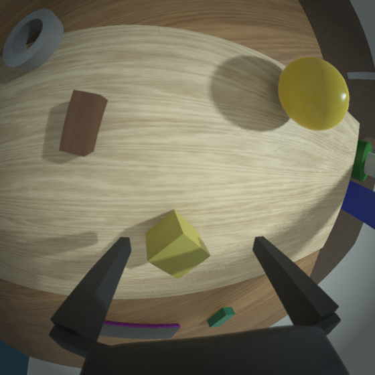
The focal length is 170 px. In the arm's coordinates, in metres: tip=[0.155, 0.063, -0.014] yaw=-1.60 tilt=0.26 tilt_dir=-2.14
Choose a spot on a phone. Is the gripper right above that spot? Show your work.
Phone: pixel (139, 330)
Spot straight below the gripper: (192, 244)
Gap right in the image: about -0.079 m
Gap up in the image: about -0.225 m
Image right, in the arm's axes = (cos(yaw), sin(yaw)) = (cos(-1.60), sin(-1.60)) = (-0.029, -1.000)
Image up, in the arm's axes = (-sin(yaw), cos(yaw)) = (1.000, -0.029)
Move = gap right * image right + gap up * image up = -0.079 * (-0.029, -1.000) + (-0.225) * (1.000, -0.029) = (-0.223, 0.086) m
New position = tip + move = (0.155, 0.063) + (-0.223, 0.086) = (-0.068, 0.149) m
Distance to move = sqrt((-0.223)^2 + 0.086^2) = 0.239 m
Lined up (within 0.02 m)? 0.239 >= 0.02, so no
